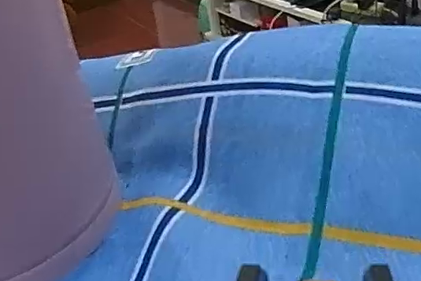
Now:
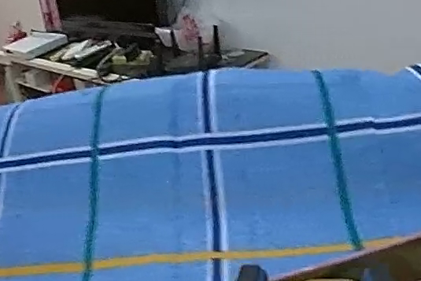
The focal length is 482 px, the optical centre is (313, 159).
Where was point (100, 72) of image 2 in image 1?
[327, 14]
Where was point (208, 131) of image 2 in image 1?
out of view
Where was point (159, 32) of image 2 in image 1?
out of view
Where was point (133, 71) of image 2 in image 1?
[365, 20]
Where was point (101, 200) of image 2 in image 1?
out of view
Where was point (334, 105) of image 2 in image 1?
out of view
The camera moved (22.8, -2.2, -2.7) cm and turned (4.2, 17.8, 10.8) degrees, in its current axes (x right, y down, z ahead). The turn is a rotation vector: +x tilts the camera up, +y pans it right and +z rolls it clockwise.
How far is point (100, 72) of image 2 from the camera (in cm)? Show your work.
Same point in image 1: (327, 14)
Lens distortion: too large to triangulate
Estimated depth ≈ 154.1 cm
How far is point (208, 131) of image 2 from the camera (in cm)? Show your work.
Same point in image 1: out of view, so can't triangulate
Estimated depth ≈ 30.3 cm
